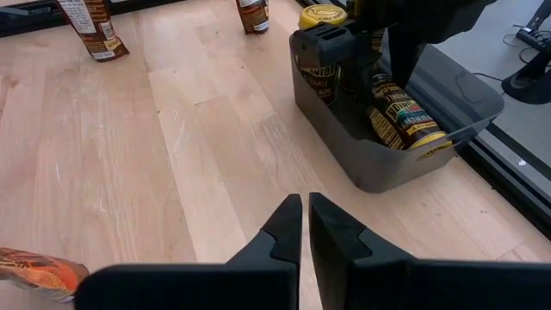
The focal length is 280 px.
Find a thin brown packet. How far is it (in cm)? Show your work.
Location: (87, 14)
Edge pixels: (79, 34), (110, 16)
Size in the image = √((110 - 79)² + (34 - 16)²) = 36 px
Physical size ≈ 5.1 cm
Distance from the camera = focal length × physical size / size in the image = 280 × 5.1 / 36 = 39.7 cm
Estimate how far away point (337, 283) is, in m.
0.069
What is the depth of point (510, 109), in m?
1.481
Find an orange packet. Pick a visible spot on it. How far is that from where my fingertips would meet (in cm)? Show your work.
Where the fingertips would meet: pixel (304, 203), depth ≈ 10.9 cm
Orange packet: pixel (46, 275), depth ≈ 19.1 cm
Ahead = object depth - fingertip depth = 19.1 - 10.9 = 8.2 cm
Right of the fingertips ≈ -17.0 cm
Down from the fingertips ≈ 6.4 cm
Total distance = √(ahead² + right² + down²) = √(8.2² + (-17.0)² + 6.4²) = 19.9 cm
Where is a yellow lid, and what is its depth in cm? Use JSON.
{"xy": [328, 13], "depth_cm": 28.3}
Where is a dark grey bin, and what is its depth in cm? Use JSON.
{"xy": [461, 102], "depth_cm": 28.3}
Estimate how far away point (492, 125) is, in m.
1.416
